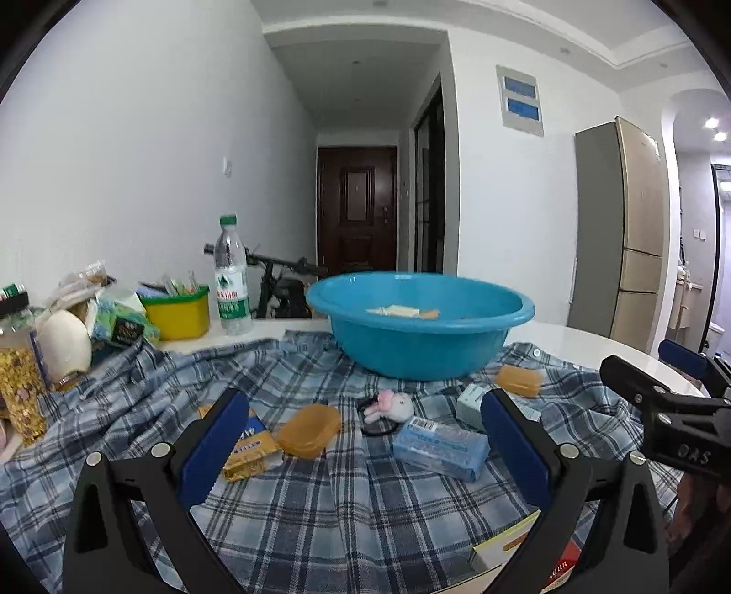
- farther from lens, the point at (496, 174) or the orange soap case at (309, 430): point at (496, 174)
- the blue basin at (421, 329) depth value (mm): 269
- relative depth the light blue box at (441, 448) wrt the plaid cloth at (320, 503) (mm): 33
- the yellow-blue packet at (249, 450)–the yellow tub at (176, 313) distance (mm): 364
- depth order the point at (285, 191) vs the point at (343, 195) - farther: point at (343, 195)
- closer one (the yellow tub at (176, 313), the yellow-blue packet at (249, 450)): yellow-blue packet
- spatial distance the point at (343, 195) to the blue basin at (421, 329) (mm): 4153
